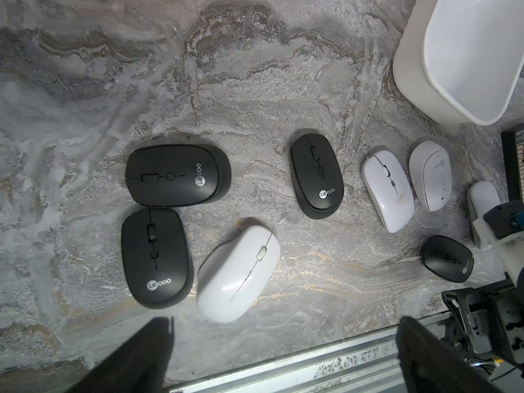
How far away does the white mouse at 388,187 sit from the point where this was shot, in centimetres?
31.6
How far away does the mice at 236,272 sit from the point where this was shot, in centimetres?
25.3
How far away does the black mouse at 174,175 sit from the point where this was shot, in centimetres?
22.8
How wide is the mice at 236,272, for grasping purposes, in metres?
0.068
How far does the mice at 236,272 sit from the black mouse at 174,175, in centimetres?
11.0
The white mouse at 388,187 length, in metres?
0.106
